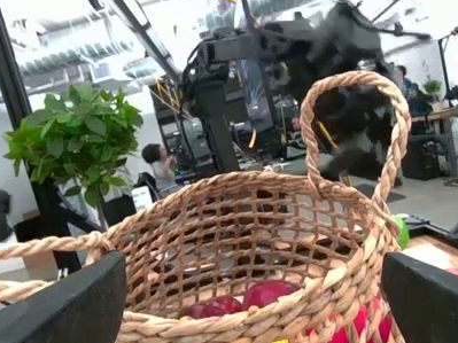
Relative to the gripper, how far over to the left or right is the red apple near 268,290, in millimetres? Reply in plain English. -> Relative to the jaws, the side-to-side position of the red apple near 268,290 is 41 millimetres to the right.
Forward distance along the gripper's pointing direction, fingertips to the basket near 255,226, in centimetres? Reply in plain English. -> Along where the gripper points, the separation between its tips and the basket near 255,226 is 34.1 centimetres.
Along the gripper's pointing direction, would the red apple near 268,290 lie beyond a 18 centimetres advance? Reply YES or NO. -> YES
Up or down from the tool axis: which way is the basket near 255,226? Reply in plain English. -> In the gripper frame, the vertical direction toward the basket near 255,226 is down.
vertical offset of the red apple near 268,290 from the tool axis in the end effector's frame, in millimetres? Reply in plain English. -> The up/down offset of the red apple near 268,290 from the tool axis, in the end effector's frame, is 215 millimetres down.
